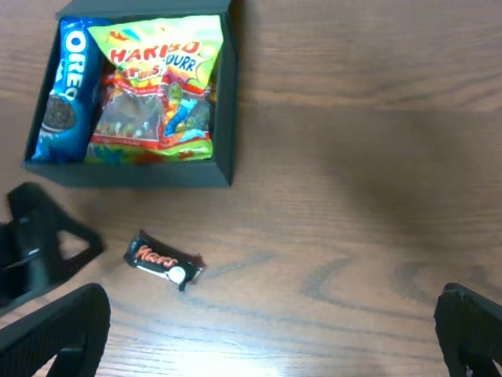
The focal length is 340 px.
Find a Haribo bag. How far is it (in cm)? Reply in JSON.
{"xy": [162, 50], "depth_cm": 35.3}
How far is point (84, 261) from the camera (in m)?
0.221
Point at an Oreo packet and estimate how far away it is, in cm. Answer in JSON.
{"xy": [65, 135], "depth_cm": 33.2}
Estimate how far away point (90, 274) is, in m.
0.372
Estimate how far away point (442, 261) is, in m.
0.351
